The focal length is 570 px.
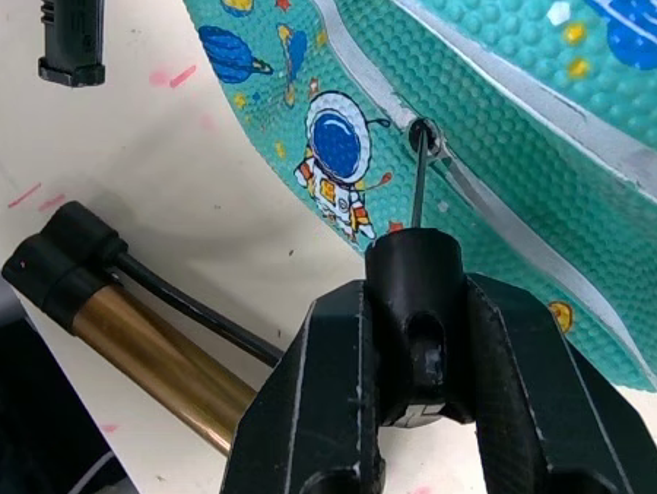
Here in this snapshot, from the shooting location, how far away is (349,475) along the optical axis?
0.060 metres

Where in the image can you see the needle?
[418, 187]

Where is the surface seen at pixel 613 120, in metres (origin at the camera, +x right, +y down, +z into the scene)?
(0.034, -0.015, 0.067)

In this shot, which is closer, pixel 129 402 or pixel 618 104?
pixel 618 104

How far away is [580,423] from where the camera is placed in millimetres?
63

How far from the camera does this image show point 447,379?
8.4 cm

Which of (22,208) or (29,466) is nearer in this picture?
(22,208)

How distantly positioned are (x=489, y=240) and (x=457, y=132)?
0.023 m

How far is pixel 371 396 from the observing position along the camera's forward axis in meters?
0.068

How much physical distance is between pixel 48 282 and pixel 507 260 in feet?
0.704

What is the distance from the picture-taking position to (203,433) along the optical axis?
241 mm

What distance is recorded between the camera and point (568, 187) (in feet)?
0.342

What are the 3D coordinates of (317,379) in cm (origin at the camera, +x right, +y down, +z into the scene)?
(-0.1, 1.6, 7.0)

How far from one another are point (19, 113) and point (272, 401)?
0.872 ft

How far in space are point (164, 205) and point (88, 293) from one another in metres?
0.051

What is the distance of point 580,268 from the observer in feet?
0.361

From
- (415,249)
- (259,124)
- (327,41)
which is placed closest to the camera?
(415,249)

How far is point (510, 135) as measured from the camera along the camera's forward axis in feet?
0.354
